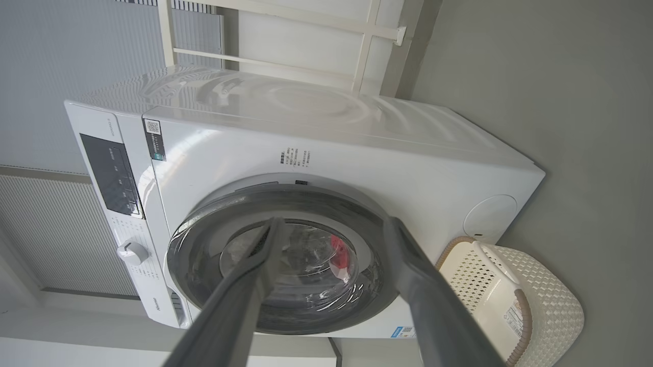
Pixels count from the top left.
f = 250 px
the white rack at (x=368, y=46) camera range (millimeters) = 982
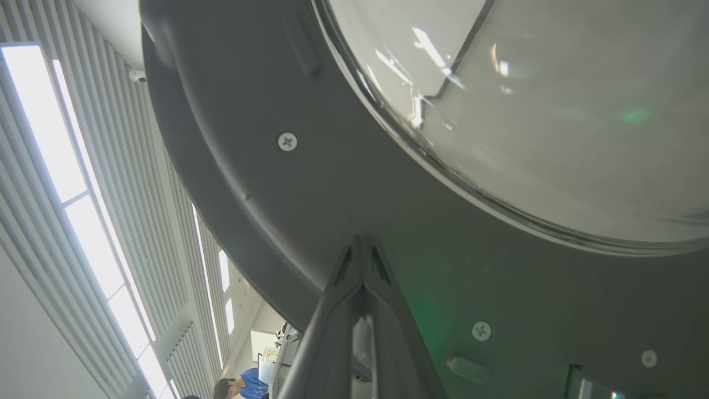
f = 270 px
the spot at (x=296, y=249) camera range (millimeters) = 118
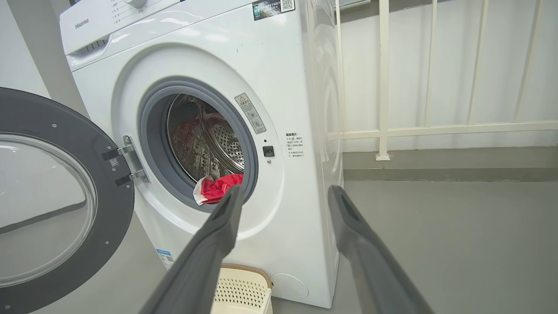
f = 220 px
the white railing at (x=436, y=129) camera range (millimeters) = 980
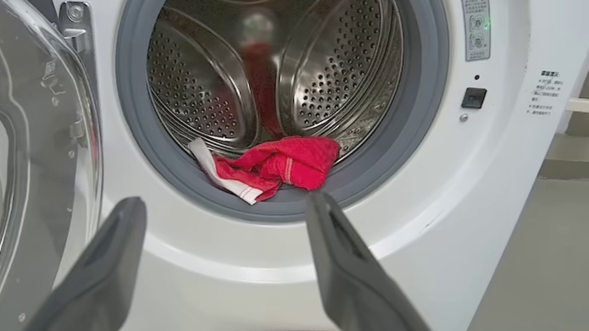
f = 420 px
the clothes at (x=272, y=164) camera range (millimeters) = 496
